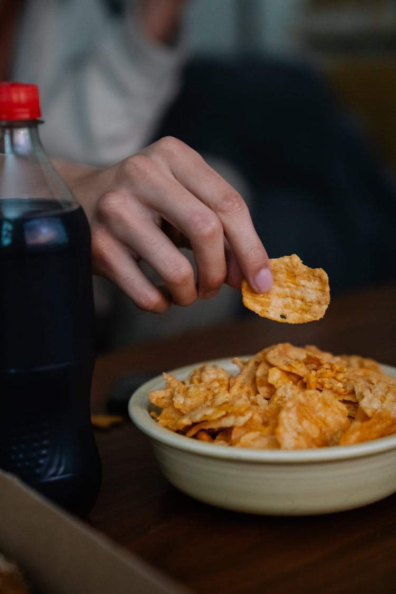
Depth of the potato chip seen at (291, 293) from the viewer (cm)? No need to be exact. Somewhere near 58 cm.
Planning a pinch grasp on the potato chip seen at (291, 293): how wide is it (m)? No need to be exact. Roughly 0.05 m.
